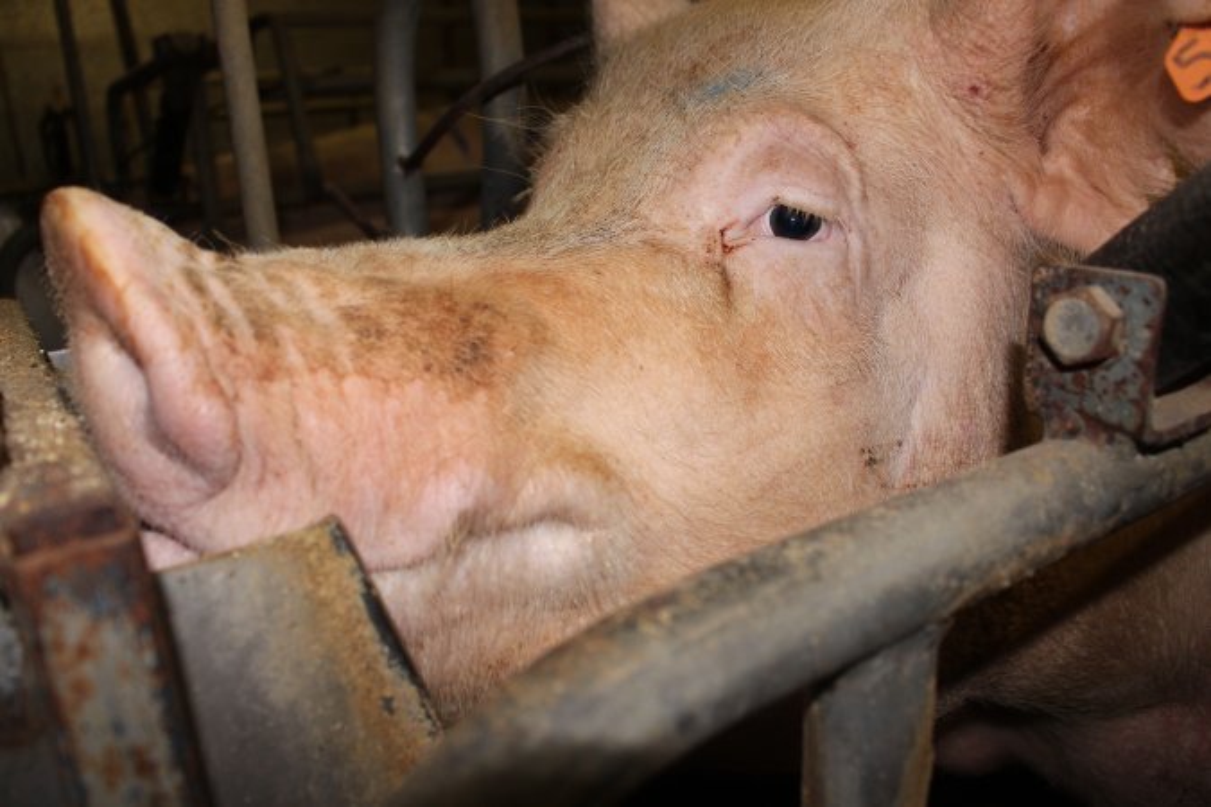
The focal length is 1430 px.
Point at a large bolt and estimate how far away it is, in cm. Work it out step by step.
Position in the image: (1082, 327)
Opposite edges: (1048, 348), (1115, 302)
Size in the image = sqrt((1115 - 1048)^2 + (348 - 302)^2) = 81 px
True size ≈ 2.1 cm
Depth = focal length * true size / size in the image = 1430 * 2.1 / 81 = 37.1 cm
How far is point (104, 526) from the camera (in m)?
0.302
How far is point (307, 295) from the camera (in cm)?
46.2
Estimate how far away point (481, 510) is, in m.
0.464
